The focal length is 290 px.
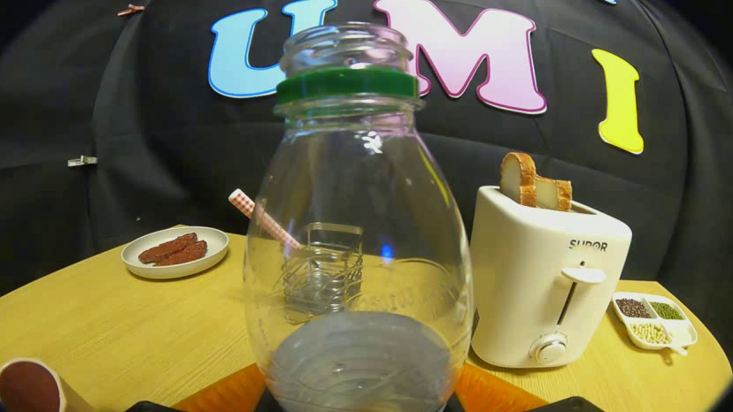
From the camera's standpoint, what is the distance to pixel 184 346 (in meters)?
0.212

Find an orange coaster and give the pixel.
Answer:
(490, 394)

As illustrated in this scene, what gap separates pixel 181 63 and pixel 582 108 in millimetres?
987

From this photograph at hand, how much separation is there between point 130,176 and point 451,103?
0.912 metres

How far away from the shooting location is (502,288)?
0.647 feet

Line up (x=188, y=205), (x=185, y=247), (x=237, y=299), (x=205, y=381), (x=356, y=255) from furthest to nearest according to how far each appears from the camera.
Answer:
(x=188, y=205)
(x=185, y=247)
(x=237, y=299)
(x=205, y=381)
(x=356, y=255)

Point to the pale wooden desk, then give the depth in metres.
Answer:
[141,332], 0.218 metres

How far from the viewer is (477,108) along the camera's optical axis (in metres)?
0.490

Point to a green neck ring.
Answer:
[349,87]

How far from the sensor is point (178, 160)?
0.660m

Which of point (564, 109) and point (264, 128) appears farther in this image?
point (264, 128)

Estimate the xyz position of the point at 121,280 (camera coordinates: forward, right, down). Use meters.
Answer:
(0.329, -0.397, 0.123)

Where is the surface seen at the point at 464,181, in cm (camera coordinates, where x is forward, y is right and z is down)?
(51.9, 18.1, -5.5)

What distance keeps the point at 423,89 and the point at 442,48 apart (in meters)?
0.117

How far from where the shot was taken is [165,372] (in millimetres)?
168

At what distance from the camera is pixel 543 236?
0.566 ft

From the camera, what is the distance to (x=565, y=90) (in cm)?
44.4

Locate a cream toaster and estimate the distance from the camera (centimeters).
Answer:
[548, 284], 17.3 centimeters

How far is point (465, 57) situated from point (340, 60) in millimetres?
532

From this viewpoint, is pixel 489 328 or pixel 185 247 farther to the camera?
pixel 185 247

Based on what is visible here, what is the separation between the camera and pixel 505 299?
19.2 cm
